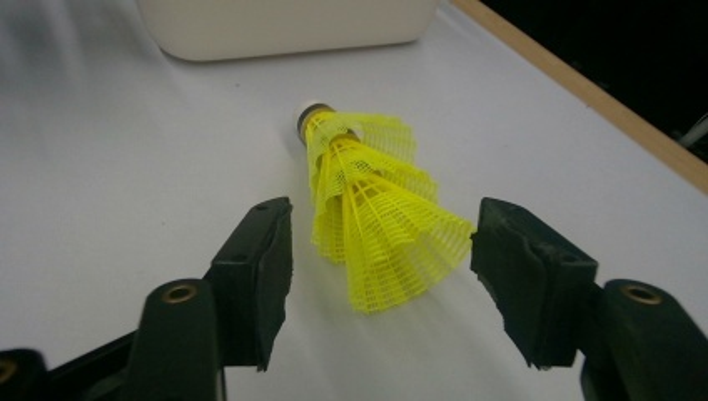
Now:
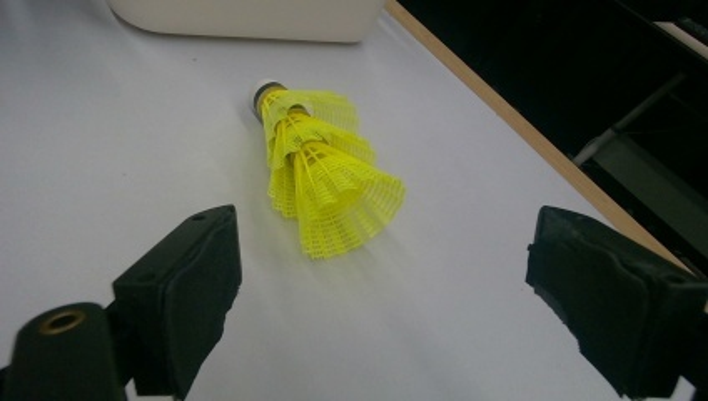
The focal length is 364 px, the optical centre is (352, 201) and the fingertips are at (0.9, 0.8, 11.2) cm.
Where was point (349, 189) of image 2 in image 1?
[404, 243]
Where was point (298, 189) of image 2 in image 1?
[345, 234]
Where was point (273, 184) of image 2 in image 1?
[316, 231]
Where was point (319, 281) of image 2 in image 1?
[375, 339]
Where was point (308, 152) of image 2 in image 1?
[356, 188]
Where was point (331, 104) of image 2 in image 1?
[383, 126]
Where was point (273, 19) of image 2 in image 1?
[316, 30]
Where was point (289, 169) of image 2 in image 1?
[336, 208]
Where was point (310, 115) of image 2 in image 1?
[360, 140]
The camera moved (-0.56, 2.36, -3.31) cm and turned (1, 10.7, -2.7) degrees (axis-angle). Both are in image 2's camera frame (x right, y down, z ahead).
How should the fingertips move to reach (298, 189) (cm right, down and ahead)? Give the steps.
Match in image 1: (345, 234)
Lens distortion: small
With the camera's turn undone = (345, 234) rotated by (-1, -10.7, 2.7) degrees = (274, 239)
Shift in y = 239 - 189 = 50 px
Pixels from centre = 239 - 201 = 38 px
Depth = (focal length · move down - pixels from centre · move ahead) / shift = (364 · 2.36 - 38 · (-3.31)) / 50 = (859.04 - (-125.78)) / 50 = 984.82 / 50 = 19.7 cm
Right of the camera = (x - centre x) · depth / focal length = (298 - 352) · 19.7 / 364 = -2.9 cm
Down from the camera = (y - centre y) · depth / focal length = (189 - 201) · 19.7 / 364 = -0.6 cm
From the fingertips = (right, down, depth) - fingertips = (-2.9, -0.6, 19.7) - (0.9, 0.8, 11.2) = (-3.8, -1.4, 8.5) cm
Between the fingers? no
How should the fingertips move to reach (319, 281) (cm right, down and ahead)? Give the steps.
Match in image 1: (375, 339)
Lens distortion: small
With the camera's turn undone = (375, 339) rotated by (-1, -10.7, 2.7) degrees = (300, 347)
Shift in y = 347 - 281 = 66 px
Pixels from centre = 347 - 201 = 146 px
Depth = (focal length · move down - pixels from centre · move ahead) / shift = (364 · 2.36 - 146 · (-3.31)) / 66 = (859.04 - (-483.26)) / 66 = 1342.3 / 66 = 20.3 cm
Right of the camera = (x - centre x) · depth / focal length = (319 - 352) · 20.3 / 364 = -1.8 cm
Down from the camera = (y - centre y) · depth / focal length = (281 - 201) · 20.3 / 364 = 4.5 cm
From the fingertips = (right, down, depth) - fingertips = (-1.8, 4.5, 20.3) - (0.9, 0.8, 11.2) = (-2.7, 3.7, 9.1) cm
Between the fingers? no
